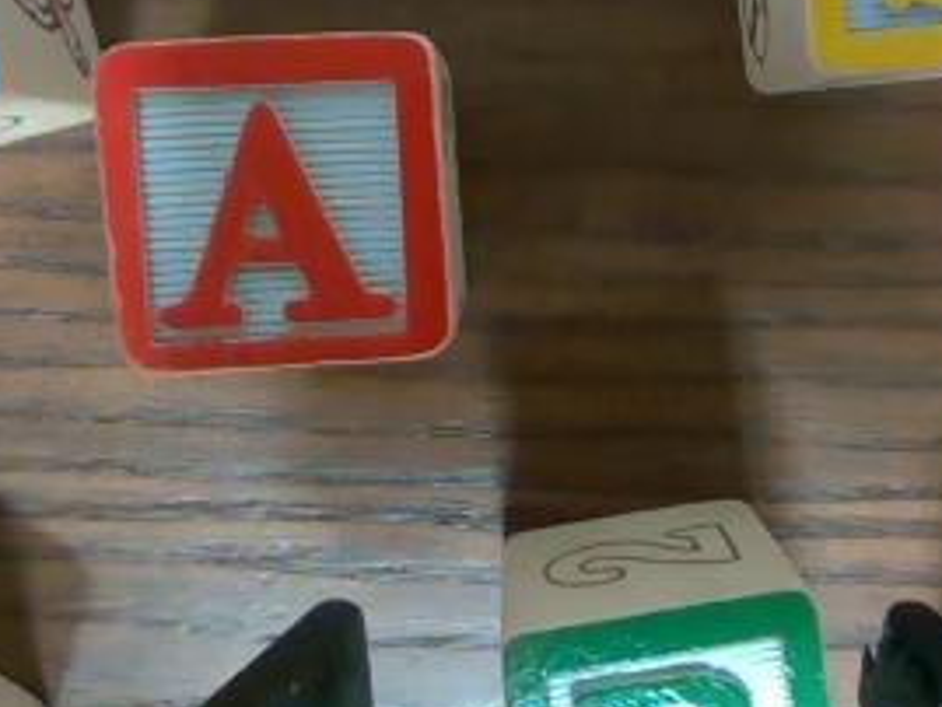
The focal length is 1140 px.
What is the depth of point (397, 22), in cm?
12.8
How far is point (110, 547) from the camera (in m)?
0.13
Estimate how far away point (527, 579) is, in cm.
12.0
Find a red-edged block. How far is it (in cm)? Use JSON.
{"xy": [271, 138], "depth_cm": 9.8}
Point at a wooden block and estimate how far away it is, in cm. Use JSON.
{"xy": [660, 628], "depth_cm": 10.6}
